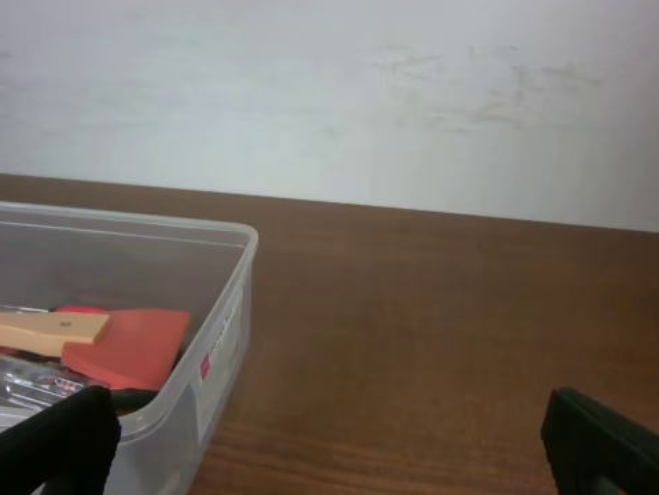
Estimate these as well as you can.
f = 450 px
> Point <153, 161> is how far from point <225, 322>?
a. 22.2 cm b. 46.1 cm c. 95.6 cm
b. 46.1 cm
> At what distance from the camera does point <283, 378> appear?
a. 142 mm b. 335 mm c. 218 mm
b. 335 mm
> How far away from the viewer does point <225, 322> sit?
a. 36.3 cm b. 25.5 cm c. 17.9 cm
b. 25.5 cm
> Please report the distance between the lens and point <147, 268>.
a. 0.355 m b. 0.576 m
a. 0.355 m
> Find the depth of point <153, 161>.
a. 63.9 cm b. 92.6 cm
a. 63.9 cm
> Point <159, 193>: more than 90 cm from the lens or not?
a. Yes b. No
b. No
